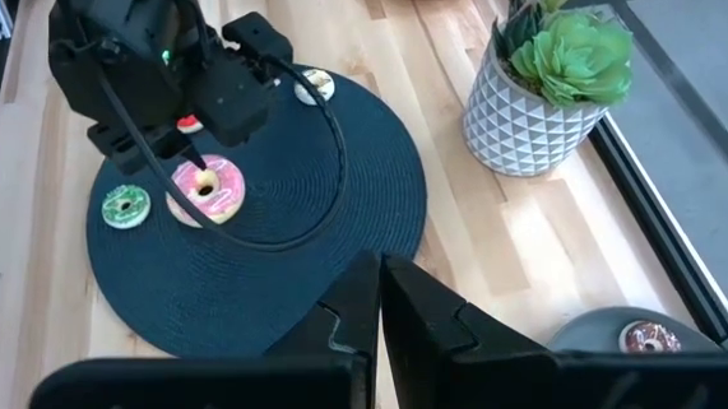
When you look at this photo, can you tell me which of the two, pixel [553, 329] or pixel [444, 144], is positioned farther away from the camera that took it? Answer in JSON.
=> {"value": "pixel [444, 144]"}
Please compare pixel [495, 3] and pixel [726, 93] and say which is nearer to the camera. Answer in JSON.
=> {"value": "pixel [495, 3]"}
Report the depth value at pixel [499, 171]. Use cm. Roughly is fine. Answer in JSON.
=> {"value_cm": 48}
What distance is pixel [240, 189] from the camera at in cm? Roughly is fine. Answer in JSON.
=> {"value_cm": 44}
What's the camera's distance to pixel [427, 175] in cm? Roughly is fine. Answer in JSON.
=> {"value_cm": 48}
